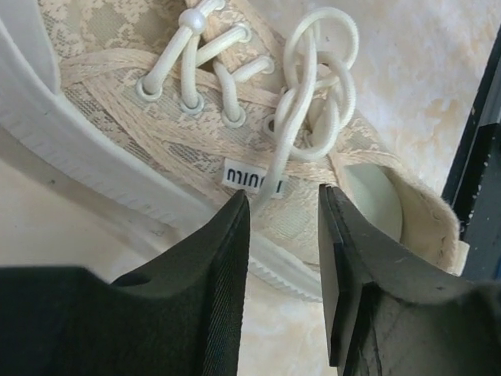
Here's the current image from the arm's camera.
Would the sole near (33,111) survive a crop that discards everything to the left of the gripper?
no
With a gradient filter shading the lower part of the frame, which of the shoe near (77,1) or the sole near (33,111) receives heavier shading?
the sole
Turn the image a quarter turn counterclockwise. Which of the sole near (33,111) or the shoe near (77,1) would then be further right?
the sole
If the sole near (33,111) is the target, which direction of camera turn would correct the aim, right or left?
left
